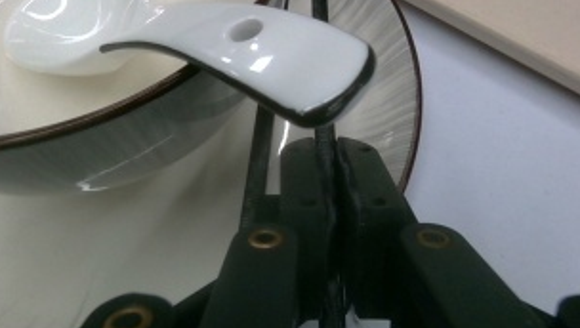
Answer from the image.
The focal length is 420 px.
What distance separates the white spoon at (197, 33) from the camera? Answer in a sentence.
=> Along the camera's viewing axis, the white spoon at (197, 33) is 70 millimetres out.
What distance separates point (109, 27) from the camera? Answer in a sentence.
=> Along the camera's viewing axis, point (109, 27) is 129 millimetres out.
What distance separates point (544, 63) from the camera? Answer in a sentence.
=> Along the camera's viewing axis, point (544, 63) is 162 millimetres out.
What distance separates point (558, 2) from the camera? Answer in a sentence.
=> Along the camera's viewing axis, point (558, 2) is 183 millimetres out.
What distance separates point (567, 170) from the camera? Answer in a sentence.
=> Along the camera's viewing axis, point (567, 170) is 151 millimetres out.
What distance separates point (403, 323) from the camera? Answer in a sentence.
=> Along the camera's viewing axis, point (403, 323) is 72 millimetres out.
